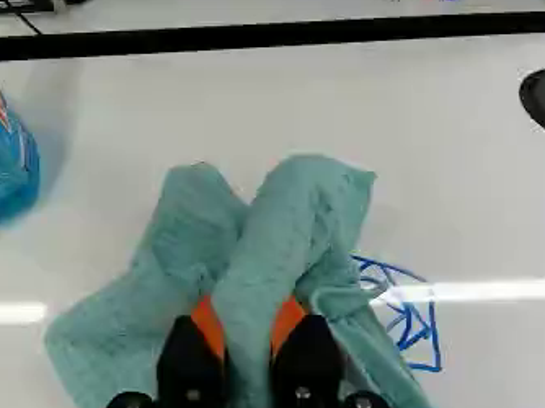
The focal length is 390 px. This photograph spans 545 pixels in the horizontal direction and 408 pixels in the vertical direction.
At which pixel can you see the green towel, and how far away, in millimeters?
(319, 230), 175 millimeters

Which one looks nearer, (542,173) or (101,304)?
(101,304)

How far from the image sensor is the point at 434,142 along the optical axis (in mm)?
297

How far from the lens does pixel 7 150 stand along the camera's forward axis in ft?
0.704

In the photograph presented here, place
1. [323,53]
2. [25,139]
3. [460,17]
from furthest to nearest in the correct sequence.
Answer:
[460,17] > [323,53] > [25,139]

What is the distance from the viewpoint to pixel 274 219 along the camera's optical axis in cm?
16.0

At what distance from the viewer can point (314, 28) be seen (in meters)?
0.369

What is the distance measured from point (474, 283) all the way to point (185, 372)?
18.7cm

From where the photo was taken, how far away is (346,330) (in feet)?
0.585

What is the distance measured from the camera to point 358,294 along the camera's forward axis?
0.185 m

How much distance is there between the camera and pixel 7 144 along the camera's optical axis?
0.705 feet

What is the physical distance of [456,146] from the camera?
0.296 metres

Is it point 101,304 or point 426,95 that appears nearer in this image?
point 101,304

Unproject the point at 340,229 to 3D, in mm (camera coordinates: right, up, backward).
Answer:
(31, -12, -183)

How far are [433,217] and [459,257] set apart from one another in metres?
0.030

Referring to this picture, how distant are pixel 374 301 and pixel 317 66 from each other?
8.21 inches

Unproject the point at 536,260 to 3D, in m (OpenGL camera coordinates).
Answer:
(0.158, -0.035, -0.244)

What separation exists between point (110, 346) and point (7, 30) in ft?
1.047
